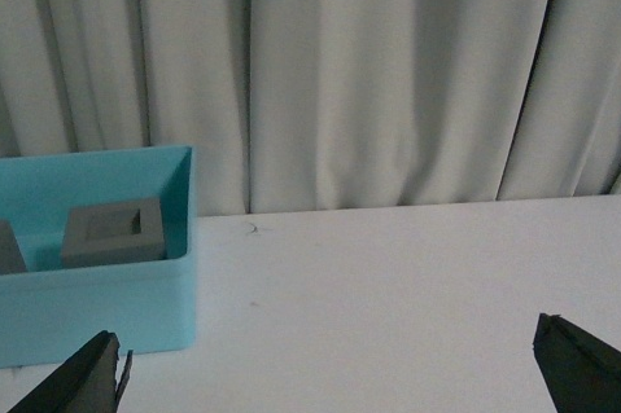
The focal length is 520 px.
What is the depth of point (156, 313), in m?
0.435
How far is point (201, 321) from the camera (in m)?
0.493
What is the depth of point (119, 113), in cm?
57.1
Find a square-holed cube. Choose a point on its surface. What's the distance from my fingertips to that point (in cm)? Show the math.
Where the fingertips would meet: pixel (305, 335), depth ≈ 10.0 cm
Square-holed cube: pixel (110, 233), depth ≈ 47.7 cm
Forward = object depth - fingertip depth = 47.7 - 10.0 = 37.7 cm
Right of the fingertips ≈ -15.0 cm
Down from the fingertips ≈ -1.0 cm
Total distance = sqrt(forward^2 + right^2 + down^2) = sqrt(37.7^2 + (-15.0)^2 + (-1.0)^2) = 40.6 cm
